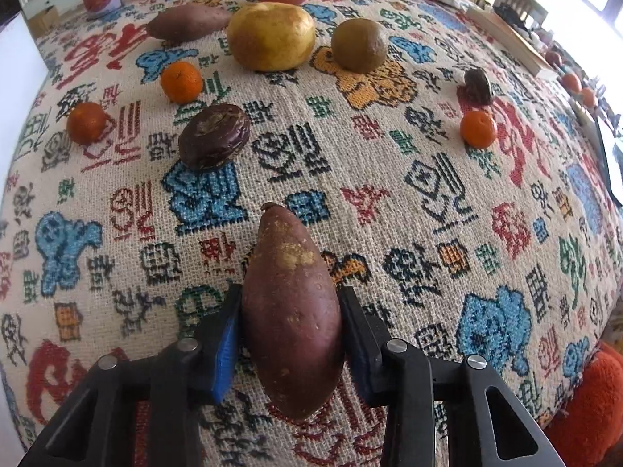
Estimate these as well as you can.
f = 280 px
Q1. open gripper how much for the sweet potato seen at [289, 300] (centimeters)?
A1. 4 cm

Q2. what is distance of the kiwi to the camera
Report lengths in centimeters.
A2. 17 cm

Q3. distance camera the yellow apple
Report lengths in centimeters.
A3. 15 cm

